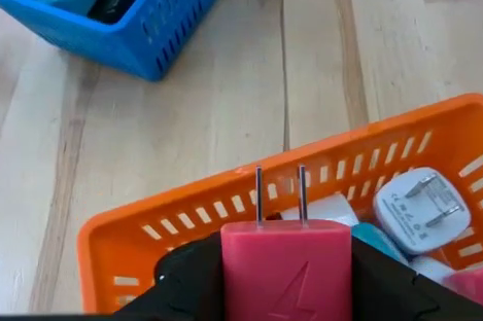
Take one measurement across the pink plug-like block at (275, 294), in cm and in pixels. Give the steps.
Actual size ≈ 3.0 cm
Edge pixels: (226, 295), (351, 293)
Size in the image = √((351 − 226)² + (295 − 293)²) = 125 px
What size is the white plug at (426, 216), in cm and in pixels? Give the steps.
Actual size ≈ 3.0 cm
Edge pixels: (394, 178), (447, 242)
Size in the image = √((447 − 394)² + (242 − 178)²) = 83 px
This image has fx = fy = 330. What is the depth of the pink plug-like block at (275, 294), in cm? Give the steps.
Distance = focal length × actual size / size in the image = 330 × 3.0 / 125 = 7.9 cm
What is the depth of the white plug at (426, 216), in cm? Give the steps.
Distance = focal length × actual size / size in the image = 330 × 3.0 / 83 = 11.9 cm
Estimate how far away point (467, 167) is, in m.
0.134
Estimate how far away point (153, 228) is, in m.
0.125
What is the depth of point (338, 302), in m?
0.078
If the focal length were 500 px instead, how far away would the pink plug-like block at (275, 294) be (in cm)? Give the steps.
Distance = focal length × actual size / size in the image = 500 × 3.0 / 125 = 12.0 cm
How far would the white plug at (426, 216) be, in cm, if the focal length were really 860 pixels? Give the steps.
Distance = focal length × actual size / size in the image = 860 × 3.0 / 83 = 31.1 cm
